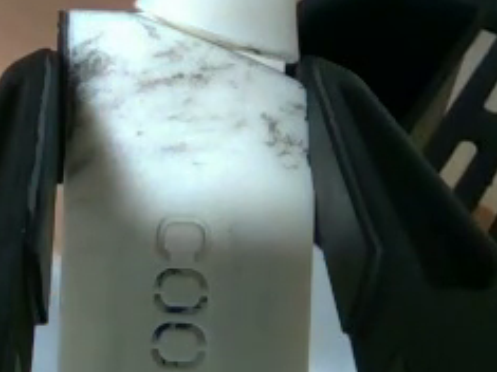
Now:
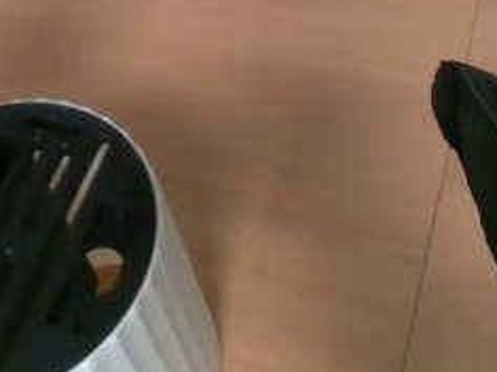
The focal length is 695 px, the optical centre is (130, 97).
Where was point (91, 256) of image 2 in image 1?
out of view
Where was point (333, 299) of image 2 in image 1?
out of view
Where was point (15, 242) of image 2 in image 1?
[463, 126]
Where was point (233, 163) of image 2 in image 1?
out of view
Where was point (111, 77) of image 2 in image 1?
out of view
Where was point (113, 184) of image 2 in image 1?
out of view
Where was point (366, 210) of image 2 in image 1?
out of view
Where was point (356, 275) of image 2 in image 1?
out of view
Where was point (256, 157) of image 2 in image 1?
out of view
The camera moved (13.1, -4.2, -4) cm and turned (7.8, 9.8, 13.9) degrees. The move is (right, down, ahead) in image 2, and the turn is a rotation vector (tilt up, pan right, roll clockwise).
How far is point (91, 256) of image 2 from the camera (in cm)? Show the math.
In image 1: out of view, so can't triangulate
Depth ≈ 30.3 cm
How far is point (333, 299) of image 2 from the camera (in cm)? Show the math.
In image 1: out of view, so can't triangulate
Depth ≈ 45.9 cm
